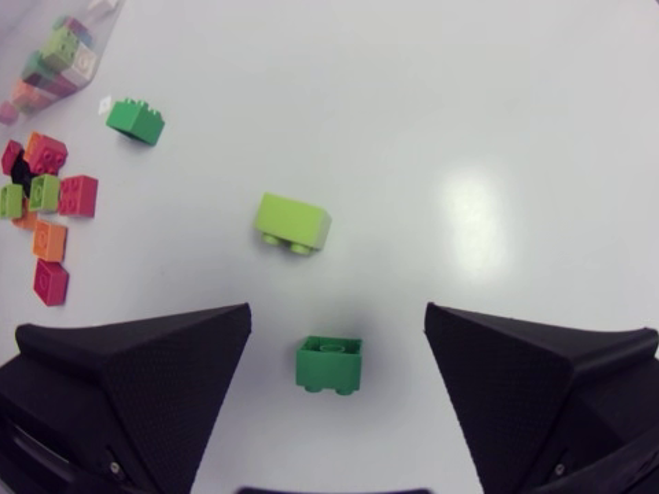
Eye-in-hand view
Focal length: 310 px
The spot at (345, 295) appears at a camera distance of 174 millimetres.
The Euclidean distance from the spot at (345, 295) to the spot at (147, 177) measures 160 millimetres.
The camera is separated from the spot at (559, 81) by 160 millimetres.
